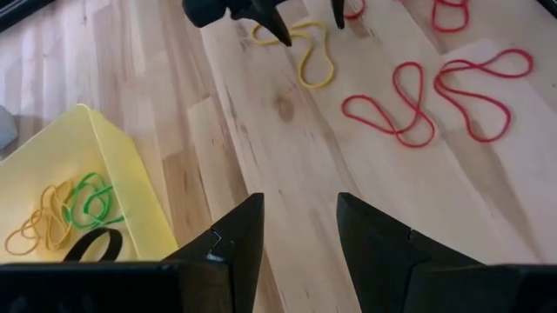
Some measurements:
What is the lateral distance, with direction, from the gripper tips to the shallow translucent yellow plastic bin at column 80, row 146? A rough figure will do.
Maybe 25 centimetres left.
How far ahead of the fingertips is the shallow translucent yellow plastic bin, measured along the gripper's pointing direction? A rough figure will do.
About 22 centimetres, forward only.
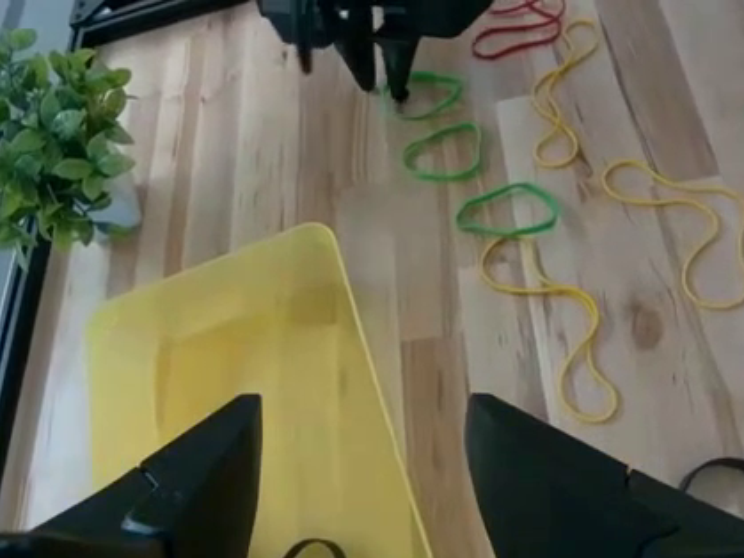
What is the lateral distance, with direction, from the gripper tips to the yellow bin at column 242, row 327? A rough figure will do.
Maybe 7 centimetres left.
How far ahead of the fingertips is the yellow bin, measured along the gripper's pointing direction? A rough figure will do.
About 32 centimetres, forward only.
